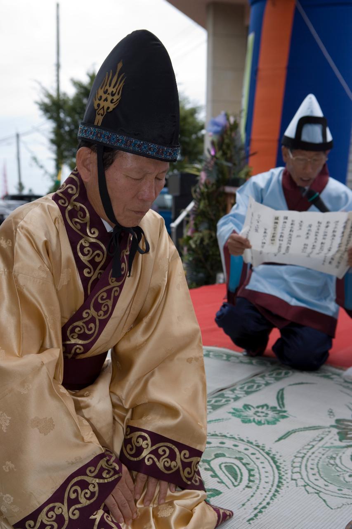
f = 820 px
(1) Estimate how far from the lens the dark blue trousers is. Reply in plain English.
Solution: Looks like 3.06 m.
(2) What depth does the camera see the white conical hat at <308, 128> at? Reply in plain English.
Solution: Roughly 2.95 m.
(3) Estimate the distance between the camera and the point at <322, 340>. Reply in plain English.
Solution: It's 2.98 m away.
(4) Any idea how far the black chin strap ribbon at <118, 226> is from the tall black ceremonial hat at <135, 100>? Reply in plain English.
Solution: Around 0.30 m.
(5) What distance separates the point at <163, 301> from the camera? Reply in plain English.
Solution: I'd estimate 2.06 m.
